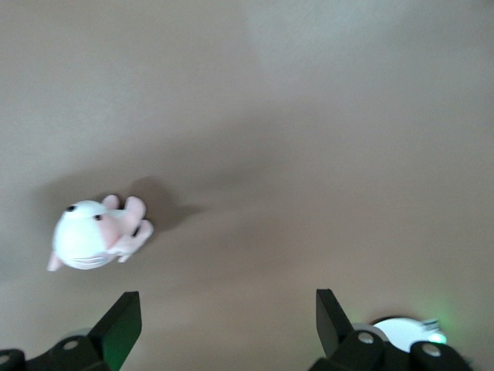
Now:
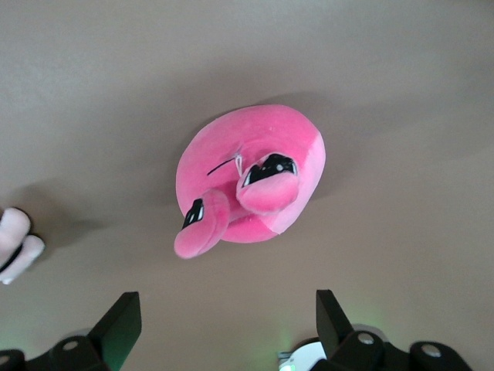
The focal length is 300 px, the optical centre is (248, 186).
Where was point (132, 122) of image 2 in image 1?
[234, 119]
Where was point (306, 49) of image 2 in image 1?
[373, 52]
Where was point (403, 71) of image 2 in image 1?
[453, 62]
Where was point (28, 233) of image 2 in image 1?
[144, 218]
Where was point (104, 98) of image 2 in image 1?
[214, 101]
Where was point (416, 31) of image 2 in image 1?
[462, 30]
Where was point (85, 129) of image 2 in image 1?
[197, 127]
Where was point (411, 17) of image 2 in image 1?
[457, 19]
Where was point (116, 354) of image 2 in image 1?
on the gripper
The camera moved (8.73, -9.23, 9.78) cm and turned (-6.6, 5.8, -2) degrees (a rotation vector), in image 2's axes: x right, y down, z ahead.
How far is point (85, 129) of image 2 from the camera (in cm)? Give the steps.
Match in image 1: (197, 127)
Lens distortion: small
With the camera's turn undone = (197, 127) rotated by (6.6, -5.8, 2) degrees = (166, 86)
Parallax in x = 166 − 85 = 81 px
Pixels from centre = 166 − 248 = -82 px
Depth = (focal length × move right − pixels from centre × move ahead) ÷ parallax = (300 × 8.73 − (-82) × 9.78) ÷ 81 = (2619 − (-801.96)) ÷ 81 = 3420.96 ÷ 81 = 42.2 cm
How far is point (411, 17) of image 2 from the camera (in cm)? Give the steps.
Match in image 1: (457, 19)
Lens distortion: small
With the camera's turn undone = (457, 19) rotated by (6.6, -5.8, 2) degrees = (433, -9)
Parallax in y = -9 − 17 = -26 px
Pixels from centre = -9 − 186 = -195 px
Depth = (focal length × move down − pixels from centre × move ahead) ÷ parallax = (300 × (-9.23) − (-195) × 9.78) ÷ (-26) = (-2769 − (-1907.1)) ÷ (-26) = -861.9 ÷ (-26) = 33.1 cm
